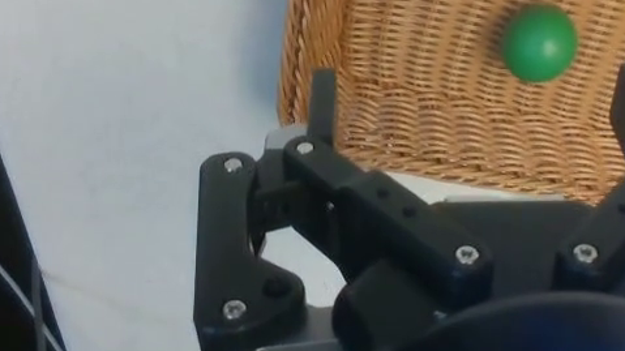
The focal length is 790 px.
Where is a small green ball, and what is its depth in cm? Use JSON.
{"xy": [539, 42], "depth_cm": 45.2}
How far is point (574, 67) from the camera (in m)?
0.500
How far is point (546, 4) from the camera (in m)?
0.463
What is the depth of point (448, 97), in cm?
51.8
